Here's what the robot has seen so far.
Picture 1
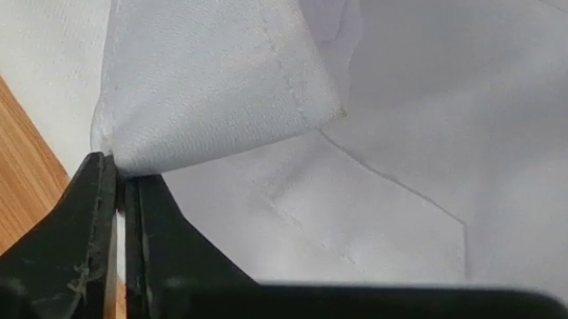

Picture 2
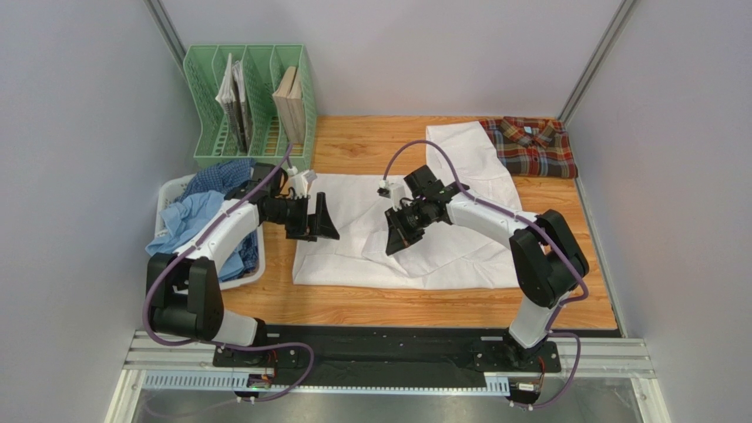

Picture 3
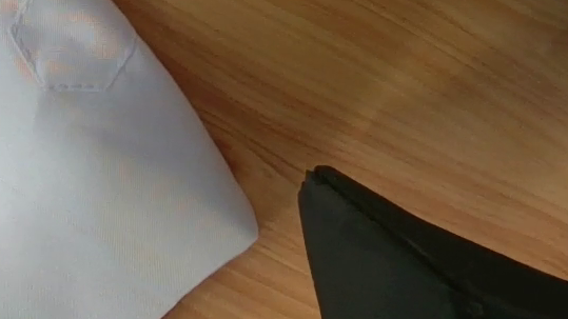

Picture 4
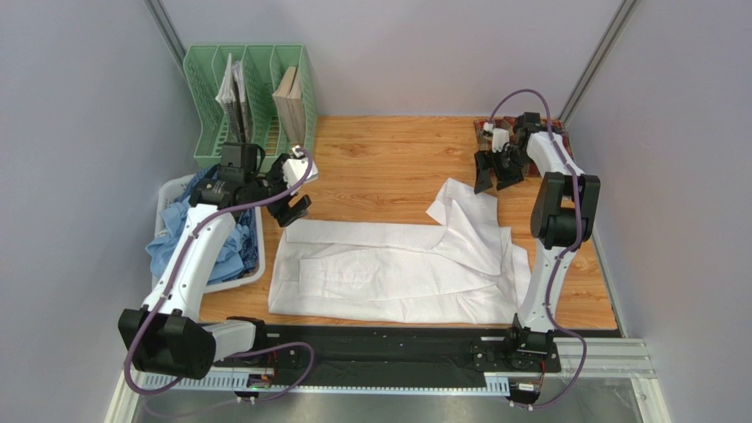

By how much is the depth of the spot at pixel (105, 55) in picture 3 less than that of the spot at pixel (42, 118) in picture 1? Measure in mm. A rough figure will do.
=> 78 mm
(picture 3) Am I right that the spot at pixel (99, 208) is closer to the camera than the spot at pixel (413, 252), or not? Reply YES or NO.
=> NO
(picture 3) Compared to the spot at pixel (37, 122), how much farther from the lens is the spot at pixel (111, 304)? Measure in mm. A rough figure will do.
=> 32 mm
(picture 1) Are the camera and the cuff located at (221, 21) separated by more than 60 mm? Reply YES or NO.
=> YES
